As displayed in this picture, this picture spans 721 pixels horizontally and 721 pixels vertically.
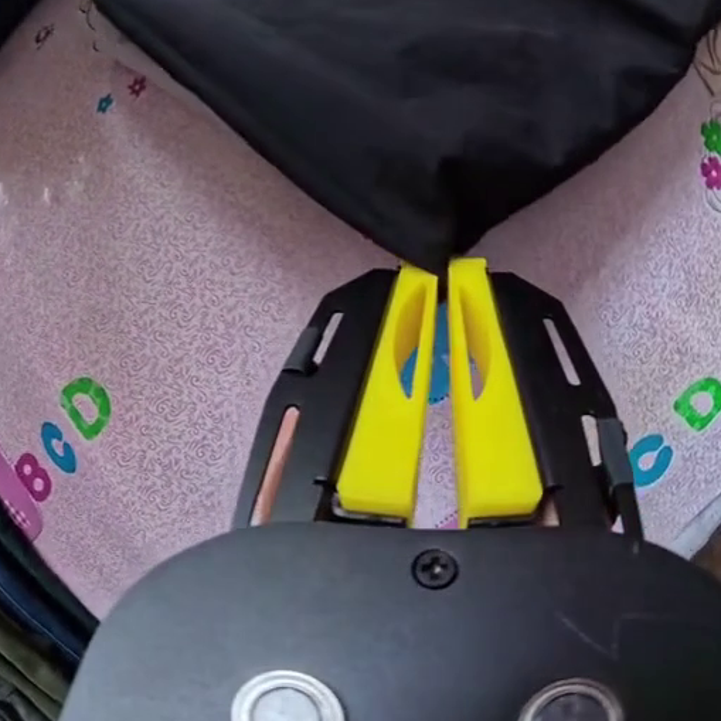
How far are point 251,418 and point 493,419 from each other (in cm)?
19.4

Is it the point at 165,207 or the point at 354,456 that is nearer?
the point at 354,456

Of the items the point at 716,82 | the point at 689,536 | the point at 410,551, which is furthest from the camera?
the point at 689,536

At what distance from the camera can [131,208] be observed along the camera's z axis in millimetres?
226

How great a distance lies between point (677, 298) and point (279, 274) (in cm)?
26.7

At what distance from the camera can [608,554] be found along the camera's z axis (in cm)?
5.0

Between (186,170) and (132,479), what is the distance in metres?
0.204

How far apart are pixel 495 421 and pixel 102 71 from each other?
1.101 ft

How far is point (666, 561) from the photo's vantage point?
0.048 m

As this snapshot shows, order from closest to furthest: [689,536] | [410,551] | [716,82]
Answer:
[410,551] < [716,82] < [689,536]

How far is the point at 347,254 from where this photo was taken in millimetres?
227

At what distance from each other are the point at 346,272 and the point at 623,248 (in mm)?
180

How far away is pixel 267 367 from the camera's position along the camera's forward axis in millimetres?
240

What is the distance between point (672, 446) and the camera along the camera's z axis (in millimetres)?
235

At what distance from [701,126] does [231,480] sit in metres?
0.423

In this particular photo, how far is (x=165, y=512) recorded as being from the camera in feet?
0.823

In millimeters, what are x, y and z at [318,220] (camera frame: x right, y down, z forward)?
(-26, -81, 224)

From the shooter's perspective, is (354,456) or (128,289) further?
(128,289)

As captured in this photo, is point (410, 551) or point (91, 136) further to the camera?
point (91, 136)

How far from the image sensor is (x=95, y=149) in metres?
0.220

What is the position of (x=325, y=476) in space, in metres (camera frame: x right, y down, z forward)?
(-0.007, 0.021, 0.072)

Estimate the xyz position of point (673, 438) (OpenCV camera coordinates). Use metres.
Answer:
(0.222, 0.070, 0.234)

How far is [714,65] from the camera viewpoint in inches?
6.86
